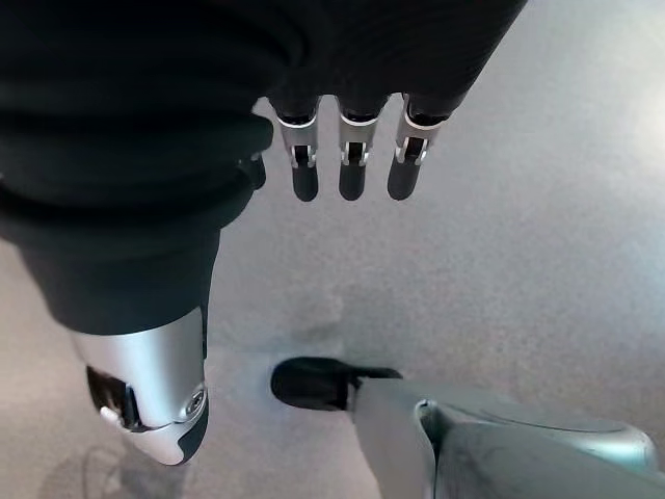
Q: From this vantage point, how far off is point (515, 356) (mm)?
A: 480 mm.
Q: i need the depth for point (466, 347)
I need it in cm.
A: 48.6 cm.
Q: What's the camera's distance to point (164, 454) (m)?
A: 0.148 m.
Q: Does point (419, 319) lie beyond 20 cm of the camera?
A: Yes.
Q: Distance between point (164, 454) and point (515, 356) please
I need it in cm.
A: 49.1 cm.
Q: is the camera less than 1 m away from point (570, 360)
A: Yes.
